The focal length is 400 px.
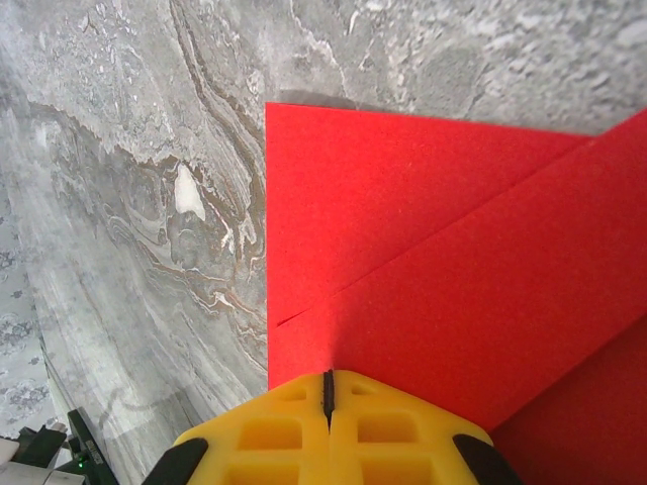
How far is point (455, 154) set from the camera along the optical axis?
62mm

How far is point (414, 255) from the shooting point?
71mm

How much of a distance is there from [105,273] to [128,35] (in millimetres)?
145

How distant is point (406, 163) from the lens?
0.224ft

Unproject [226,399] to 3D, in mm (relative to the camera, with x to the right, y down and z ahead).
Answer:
(-36, 58, 145)

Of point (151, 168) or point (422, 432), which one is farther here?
point (151, 168)

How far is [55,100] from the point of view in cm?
23.3

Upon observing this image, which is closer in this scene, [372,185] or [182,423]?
[372,185]

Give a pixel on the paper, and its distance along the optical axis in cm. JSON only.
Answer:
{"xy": [455, 252], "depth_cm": 6.5}

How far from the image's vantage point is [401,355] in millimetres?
77

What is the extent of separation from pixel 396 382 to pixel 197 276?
8.7 cm

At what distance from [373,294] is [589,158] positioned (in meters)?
0.044

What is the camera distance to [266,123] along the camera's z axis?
9.4cm

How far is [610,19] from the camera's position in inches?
1.78

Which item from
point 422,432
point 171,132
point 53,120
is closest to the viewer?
point 422,432

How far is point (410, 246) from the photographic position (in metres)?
0.071

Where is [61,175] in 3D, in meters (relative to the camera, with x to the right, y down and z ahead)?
(-0.179, -0.046, 0.265)

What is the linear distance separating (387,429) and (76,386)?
477 mm
